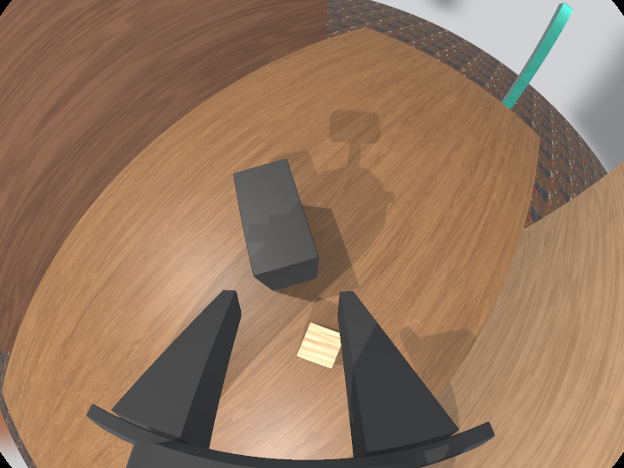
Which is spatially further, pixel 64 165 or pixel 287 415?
pixel 64 165

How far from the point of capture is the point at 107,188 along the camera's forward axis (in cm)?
32.8

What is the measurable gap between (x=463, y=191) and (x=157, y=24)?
2.258 ft

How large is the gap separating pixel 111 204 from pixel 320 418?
466 mm

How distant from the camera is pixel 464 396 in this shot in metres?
0.388

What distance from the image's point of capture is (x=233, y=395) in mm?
225

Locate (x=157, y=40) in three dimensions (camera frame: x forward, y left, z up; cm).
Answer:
(31.5, 34.0, 42.6)

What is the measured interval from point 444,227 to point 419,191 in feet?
0.212

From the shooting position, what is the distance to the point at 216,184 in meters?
0.323

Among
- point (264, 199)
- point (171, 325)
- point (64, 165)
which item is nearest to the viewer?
point (264, 199)

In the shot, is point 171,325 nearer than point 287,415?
No

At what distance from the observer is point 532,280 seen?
44.4 centimetres

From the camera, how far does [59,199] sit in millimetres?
342

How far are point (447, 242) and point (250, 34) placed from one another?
0.700 m

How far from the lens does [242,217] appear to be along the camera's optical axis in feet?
0.647

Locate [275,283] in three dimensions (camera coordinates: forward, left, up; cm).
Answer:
(23.3, 3.7, -5.0)

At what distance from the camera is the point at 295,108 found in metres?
0.378
